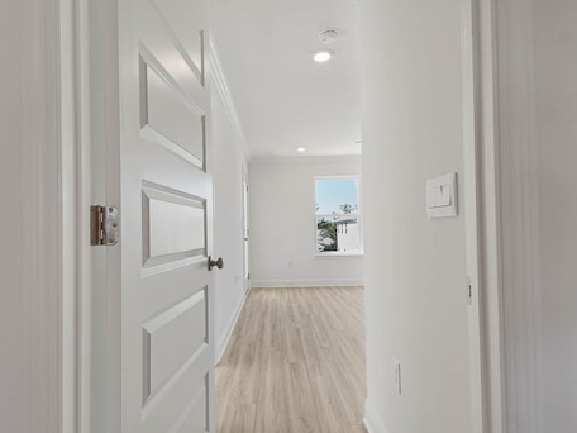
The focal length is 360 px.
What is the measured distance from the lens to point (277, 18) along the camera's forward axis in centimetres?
229

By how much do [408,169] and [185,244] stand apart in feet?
2.62

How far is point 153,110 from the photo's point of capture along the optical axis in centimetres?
93

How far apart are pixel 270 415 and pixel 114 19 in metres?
2.00

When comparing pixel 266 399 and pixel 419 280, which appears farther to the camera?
pixel 266 399

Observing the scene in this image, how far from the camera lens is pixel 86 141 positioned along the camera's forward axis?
0.65 m

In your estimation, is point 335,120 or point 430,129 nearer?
point 430,129

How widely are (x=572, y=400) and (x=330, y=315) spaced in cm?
397

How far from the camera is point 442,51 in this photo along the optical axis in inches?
39.2

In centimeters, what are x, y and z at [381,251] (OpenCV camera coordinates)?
(41, 16, 162)

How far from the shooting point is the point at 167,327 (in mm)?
1000

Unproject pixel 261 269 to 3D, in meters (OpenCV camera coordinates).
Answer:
(-0.53, 1.01, 6.87)

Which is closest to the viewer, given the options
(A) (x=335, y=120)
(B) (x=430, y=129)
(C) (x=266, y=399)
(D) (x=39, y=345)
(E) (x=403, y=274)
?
(D) (x=39, y=345)

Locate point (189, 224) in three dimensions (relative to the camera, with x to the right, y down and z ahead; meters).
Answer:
(-0.34, 0.03, 1.21)

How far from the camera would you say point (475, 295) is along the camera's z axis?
654 mm

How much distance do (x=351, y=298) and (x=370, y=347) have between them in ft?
12.7

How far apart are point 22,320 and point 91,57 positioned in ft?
1.61

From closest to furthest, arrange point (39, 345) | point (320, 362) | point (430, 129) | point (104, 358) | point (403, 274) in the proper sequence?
point (39, 345)
point (104, 358)
point (430, 129)
point (403, 274)
point (320, 362)

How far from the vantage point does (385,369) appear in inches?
62.8

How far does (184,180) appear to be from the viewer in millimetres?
1156

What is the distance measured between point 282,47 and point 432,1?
181 centimetres

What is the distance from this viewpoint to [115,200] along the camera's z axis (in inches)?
28.0

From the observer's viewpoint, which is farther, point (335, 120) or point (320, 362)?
point (335, 120)
